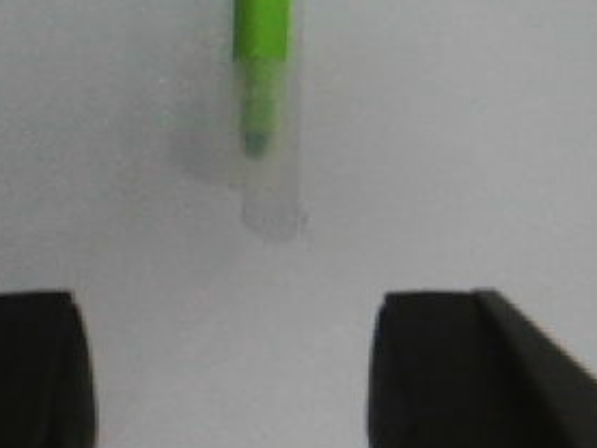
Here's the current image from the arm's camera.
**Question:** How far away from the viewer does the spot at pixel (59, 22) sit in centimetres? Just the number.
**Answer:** 29.5

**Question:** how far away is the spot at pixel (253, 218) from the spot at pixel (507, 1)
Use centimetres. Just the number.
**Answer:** 9.6

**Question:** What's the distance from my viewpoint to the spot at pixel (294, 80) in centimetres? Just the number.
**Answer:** 30.0

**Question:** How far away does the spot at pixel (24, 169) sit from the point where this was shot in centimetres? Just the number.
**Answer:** 29.2

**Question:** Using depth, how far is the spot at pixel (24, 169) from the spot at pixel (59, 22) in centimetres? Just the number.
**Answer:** 4.3

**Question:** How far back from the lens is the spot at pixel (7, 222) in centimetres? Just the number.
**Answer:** 29.1

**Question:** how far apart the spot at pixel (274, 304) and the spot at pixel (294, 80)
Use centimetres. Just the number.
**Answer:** 6.3

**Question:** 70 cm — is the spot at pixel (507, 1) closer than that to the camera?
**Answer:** yes

